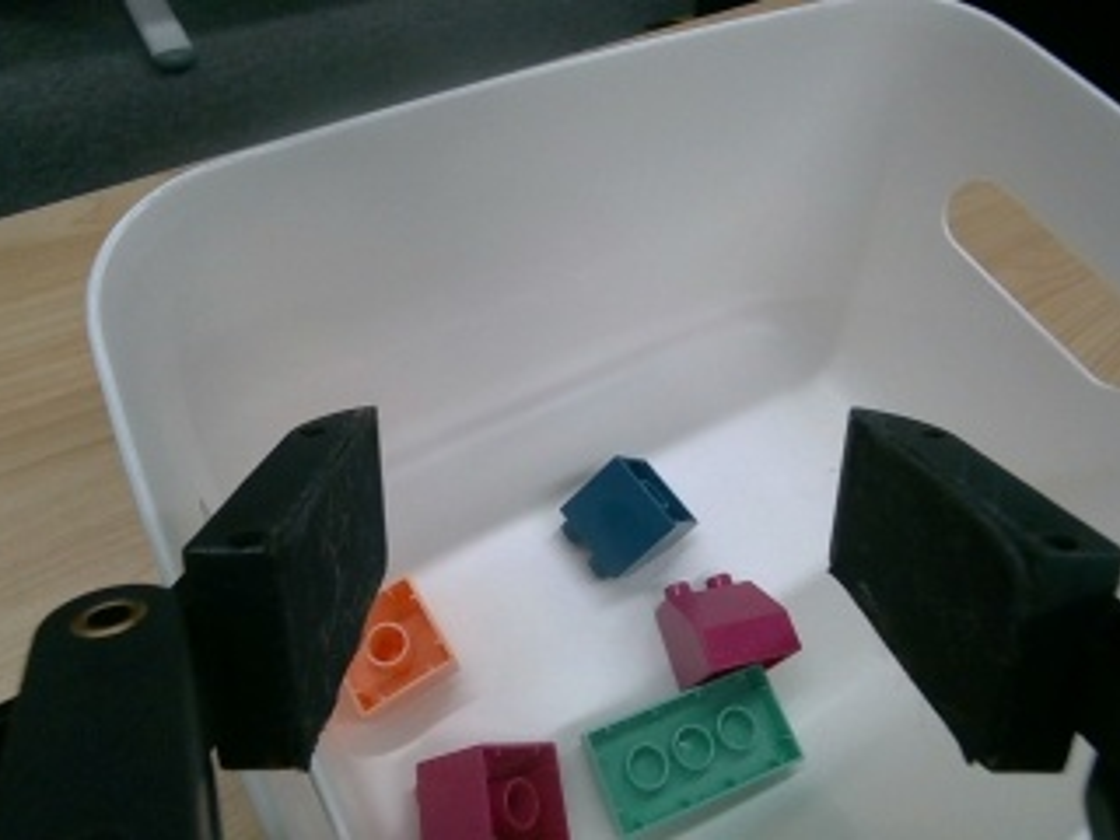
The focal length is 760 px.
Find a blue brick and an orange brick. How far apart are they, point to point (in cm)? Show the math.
Blue brick: pixel (628, 516), depth ≈ 25.7 cm
Orange brick: pixel (397, 645), depth ≈ 23.1 cm
Difference across the image ≈ 8.2 cm
Depth difference = 25.7 − 23.1 = 2.6 cm
Distance = √(difference across the image² + depth difference²) = √(8.2² + 2.6²) = 8.6 cm
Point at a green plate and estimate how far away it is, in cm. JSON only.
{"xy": [694, 750], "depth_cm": 23.5}
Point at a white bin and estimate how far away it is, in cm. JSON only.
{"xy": [635, 246], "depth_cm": 26.3}
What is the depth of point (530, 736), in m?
0.241
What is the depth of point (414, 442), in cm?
28.0
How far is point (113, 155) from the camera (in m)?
1.185
